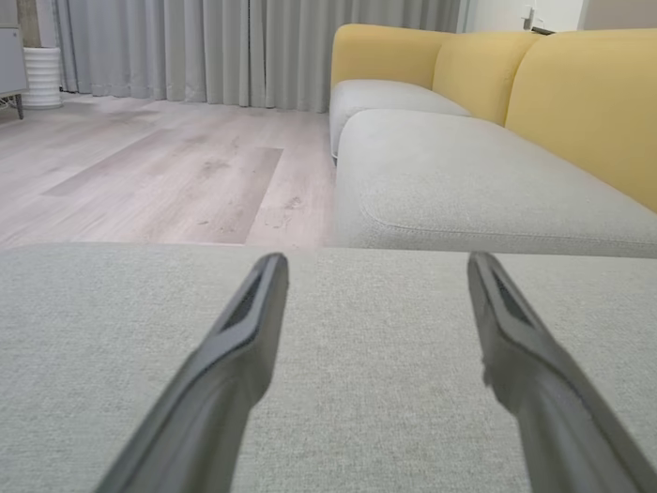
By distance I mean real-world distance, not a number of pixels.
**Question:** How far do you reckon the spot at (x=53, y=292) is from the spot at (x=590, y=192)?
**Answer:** about 79.3 cm

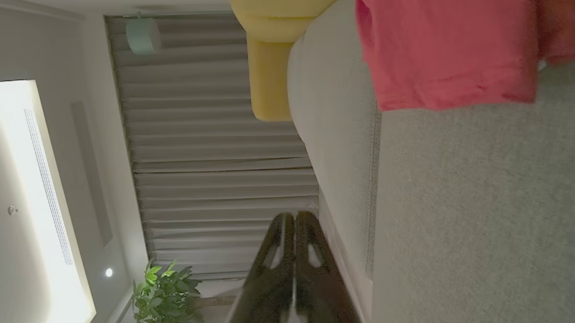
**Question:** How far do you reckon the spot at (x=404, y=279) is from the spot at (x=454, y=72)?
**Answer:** about 18.5 cm

